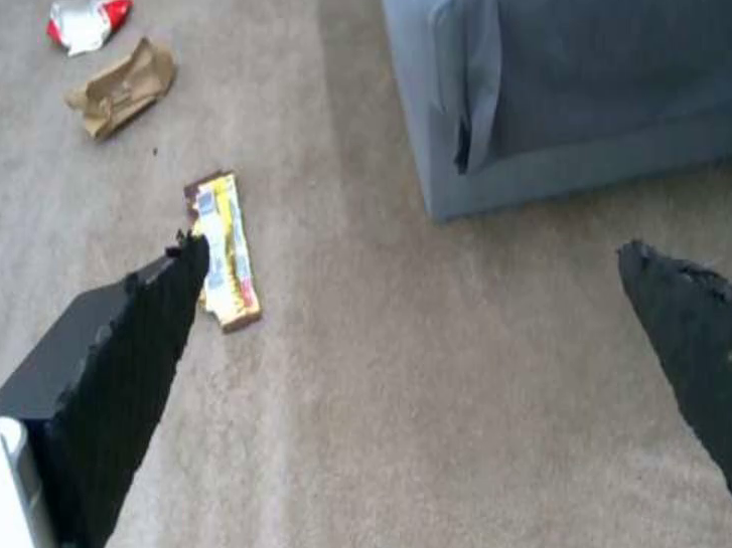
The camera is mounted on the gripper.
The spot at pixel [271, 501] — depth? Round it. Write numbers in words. Fifty-four centimetres.
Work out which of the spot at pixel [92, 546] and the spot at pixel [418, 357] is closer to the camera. The spot at pixel [92, 546].
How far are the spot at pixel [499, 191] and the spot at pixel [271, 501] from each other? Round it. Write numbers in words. Forty centimetres.
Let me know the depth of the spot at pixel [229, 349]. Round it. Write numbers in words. Sixty-three centimetres.
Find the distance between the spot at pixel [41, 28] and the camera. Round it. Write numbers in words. One hundred four centimetres.
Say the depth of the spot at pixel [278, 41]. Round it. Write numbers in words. Ninety-two centimetres.
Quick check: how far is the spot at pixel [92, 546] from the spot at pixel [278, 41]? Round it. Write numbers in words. Ninety-two centimetres.
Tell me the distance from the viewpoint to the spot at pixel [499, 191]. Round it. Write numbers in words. Sixty-five centimetres.
